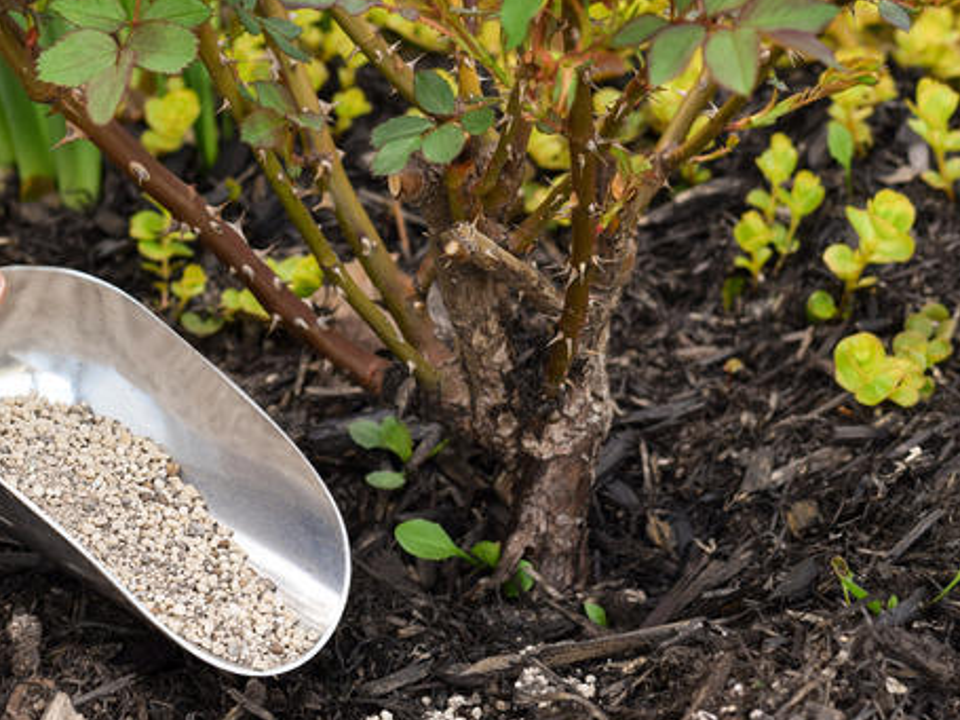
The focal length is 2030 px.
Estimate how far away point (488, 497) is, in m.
0.716
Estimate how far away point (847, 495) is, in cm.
68.9
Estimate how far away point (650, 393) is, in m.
0.760
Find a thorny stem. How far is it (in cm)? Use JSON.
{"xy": [180, 203], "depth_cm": 63.7}
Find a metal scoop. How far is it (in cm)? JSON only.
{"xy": [148, 402], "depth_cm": 70.7}
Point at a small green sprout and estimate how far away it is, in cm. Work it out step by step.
Position in the image: (448, 550)
Endpoints: (395, 528), (589, 613)
Size in pixels = √((589 − 395)² + (613 − 528)²) = 212 px
Physical size ≈ 7.0 cm
Depth = focal length × physical size ÷ size in pixels = 2030 × 7.0 ÷ 212 = 67.0 cm
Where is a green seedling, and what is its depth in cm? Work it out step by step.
Position in the image: (777, 207)
Endpoints: (754, 279), (796, 148)
Size in pixels = √((796 − 754)² + (279 − 148)²) = 138 px
Physical size ≈ 5.3 cm
Depth = focal length × physical size ÷ size in pixels = 2030 × 5.3 ÷ 138 = 78.0 cm
